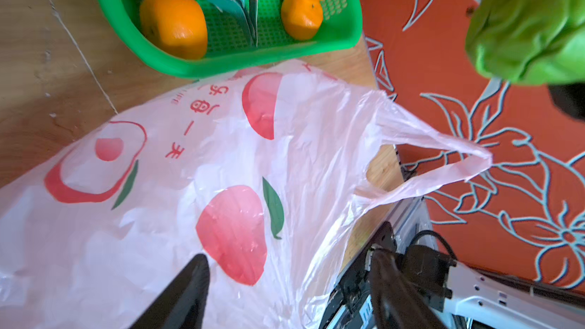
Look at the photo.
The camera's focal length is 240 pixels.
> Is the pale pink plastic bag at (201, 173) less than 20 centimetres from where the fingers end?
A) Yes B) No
A)
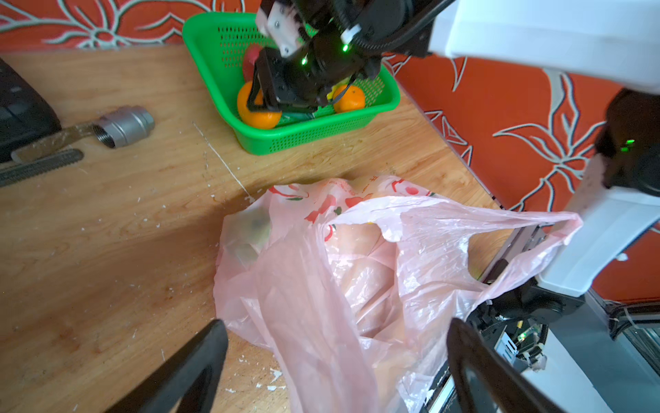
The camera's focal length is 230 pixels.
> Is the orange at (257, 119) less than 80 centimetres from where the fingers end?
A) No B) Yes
B)
